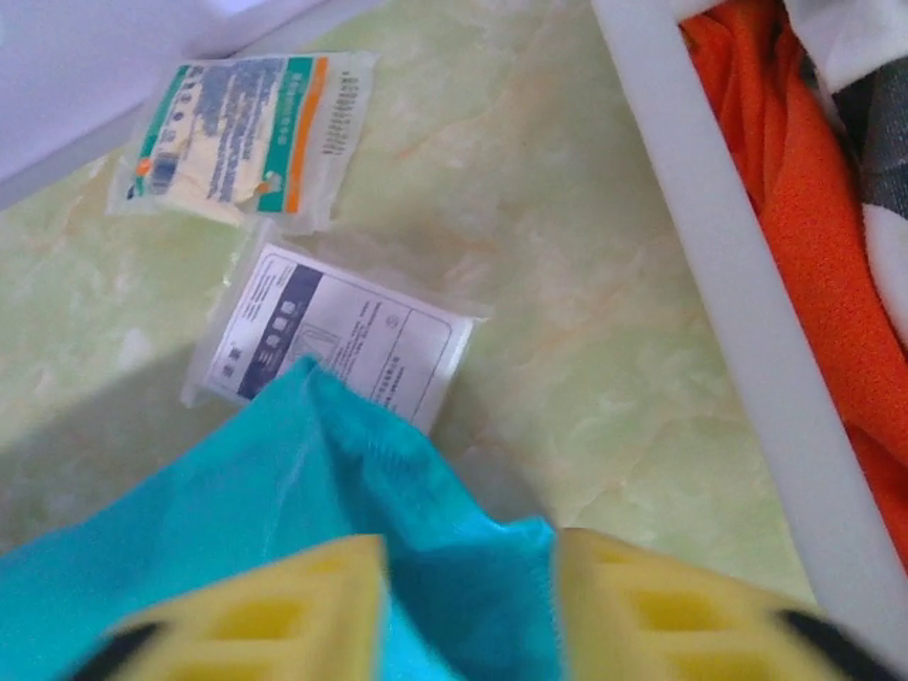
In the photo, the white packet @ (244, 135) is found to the left of the gripper.
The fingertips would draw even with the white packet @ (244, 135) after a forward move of 0.213 metres.
